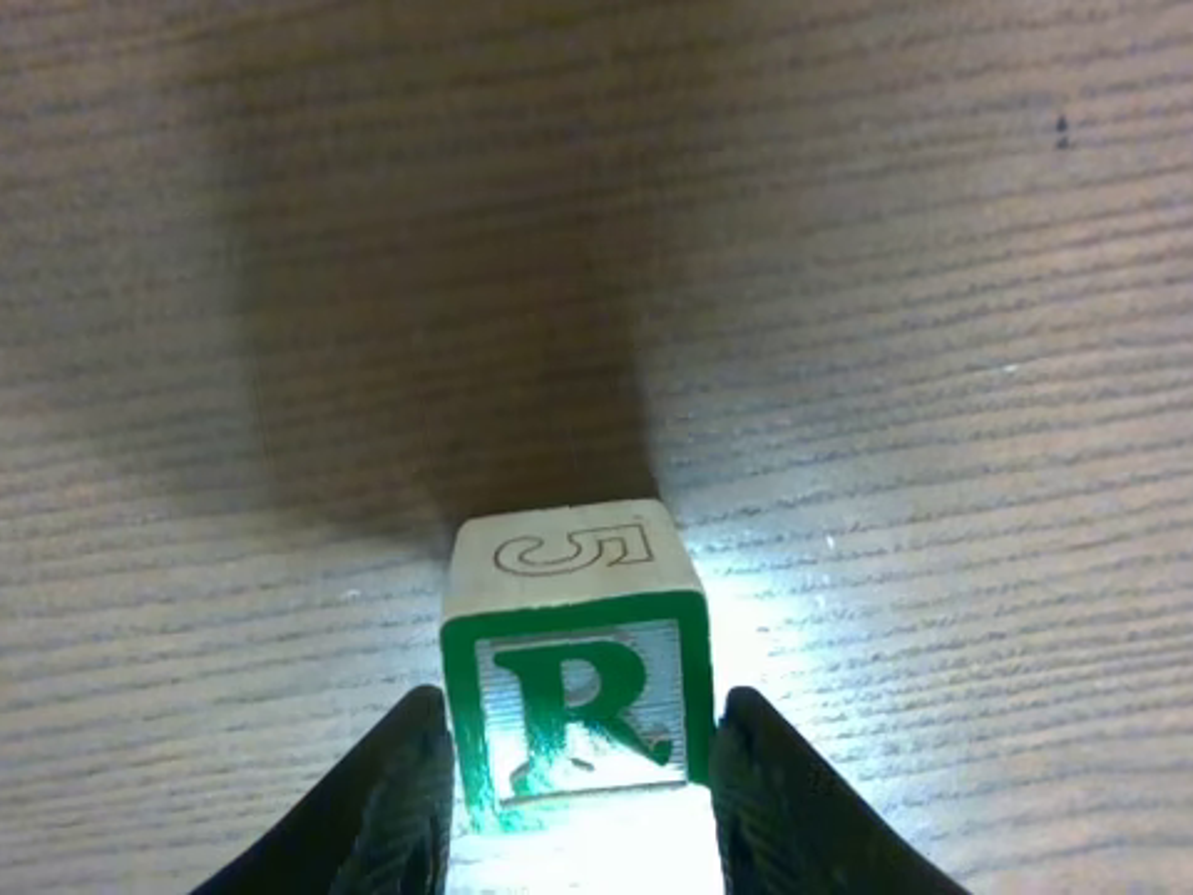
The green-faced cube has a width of 3 centimeters.
